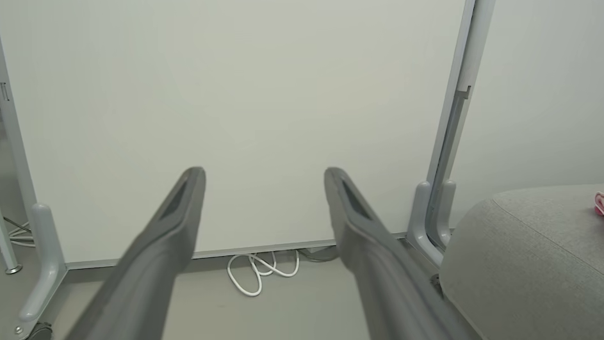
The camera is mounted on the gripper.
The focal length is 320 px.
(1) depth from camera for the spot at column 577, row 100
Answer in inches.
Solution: 35.2
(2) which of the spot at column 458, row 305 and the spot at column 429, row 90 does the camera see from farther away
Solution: spot at column 429, row 90
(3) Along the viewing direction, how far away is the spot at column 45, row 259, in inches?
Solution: 26.5
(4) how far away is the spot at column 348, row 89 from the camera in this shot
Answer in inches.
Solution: 28.4
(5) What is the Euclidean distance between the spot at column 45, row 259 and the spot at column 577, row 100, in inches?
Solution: 56.4
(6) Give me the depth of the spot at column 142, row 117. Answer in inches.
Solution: 24.7
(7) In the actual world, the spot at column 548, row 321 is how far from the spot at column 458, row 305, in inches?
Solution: 7.3
